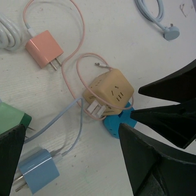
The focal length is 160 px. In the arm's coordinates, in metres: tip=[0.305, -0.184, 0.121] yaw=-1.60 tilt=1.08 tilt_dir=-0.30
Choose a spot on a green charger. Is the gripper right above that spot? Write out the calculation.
Green charger: pixel (7, 118)
Going straight down, the gripper lands at: (42, 126)
Gap right in the image ≈ -0.052 m
Gap up in the image ≈ 0.008 m
Image right, in the arm's axes = (cos(yaw), sin(yaw)) = (cos(-1.60), sin(-1.60)) = (-0.029, -1.000)
Image up, in the arm's axes = (-sin(yaw), cos(yaw)) = (1.000, -0.029)
Move = gap right × image right + gap up × image up = -0.052 × (-0.029, -1.000) + 0.008 × (1.000, -0.029) = (0.010, 0.052) m
Goal = tip + move = (0.305, -0.184) + (0.010, 0.052) = (0.315, -0.132) m
Distance to move = √(0.010² + 0.052²) = 0.053 m
Lined up (within 0.02 m)? 0.053 ≥ 0.02, so no
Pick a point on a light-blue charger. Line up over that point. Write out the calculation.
Light-blue charger: pixel (35, 171)
Going straight down, the gripper lands at: (42, 126)
Gap right in the image ≈ -0.014 m
Gap up in the image ≈ -0.058 m
Image right, in the arm's axes = (cos(yaw), sin(yaw)) = (cos(-1.60), sin(-1.60)) = (-0.029, -1.000)
Image up, in the arm's axes = (-sin(yaw), cos(yaw)) = (1.000, -0.029)
Move = gap right × image right + gap up × image up = -0.014 × (-0.029, -1.000) + (-0.058) × (1.000, -0.029) = (-0.058, 0.016) m
Goal = tip + move = (0.305, -0.184) + (-0.058, 0.016) = (0.247, -0.168) m
Distance to move = √((-0.058)² + 0.016²) = 0.060 m
Lined up before moving (within 0.02 m)? 0.060 ≥ 0.02, so no
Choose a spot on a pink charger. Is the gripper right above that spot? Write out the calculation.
Pink charger: pixel (43, 48)
Going straight down, the gripper lands at: (42, 126)
Gap right in the image ≈ -0.010 m
Gap up in the image ≈ 0.113 m
Image right, in the arm's axes = (cos(yaw), sin(yaw)) = (cos(-1.60), sin(-1.60)) = (-0.029, -1.000)
Image up, in the arm's axes = (-sin(yaw), cos(yaw)) = (1.000, -0.029)
Move = gap right × image right + gap up × image up = -0.010 × (-0.029, -1.000) + 0.113 × (1.000, -0.029) = (0.113, 0.007) m
Goal = tip + move = (0.305, -0.184) + (0.113, 0.007) = (0.418, -0.177) m
Distance to move = √(0.113² + 0.007²) = 0.113 m
Lined up (within 0.02 m)? 0.113 ≥ 0.02, so no
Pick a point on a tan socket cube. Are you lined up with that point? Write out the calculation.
Tan socket cube: pixel (107, 92)
Going straight down, the gripper lands at: (42, 126)
Gap right in the image ≈ 0.085 m
Gap up in the image ≈ 0.051 m
Image right, in the arm's axes = (cos(yaw), sin(yaw)) = (cos(-1.60), sin(-1.60)) = (-0.029, -1.000)
Image up, in the arm's axes = (-sin(yaw), cos(yaw)) = (1.000, -0.029)
Move = gap right × image right + gap up × image up = 0.085 × (-0.029, -1.000) + 0.051 × (1.000, -0.029) = (0.049, -0.086) m
Goal = tip + move = (0.305, -0.184) + (0.049, -0.086) = (0.354, -0.270) m
Distance to move = √(0.049² + (-0.086)²) = 0.099 m
Lined up (within 0.02 m)? 0.099 ≥ 0.02, so no
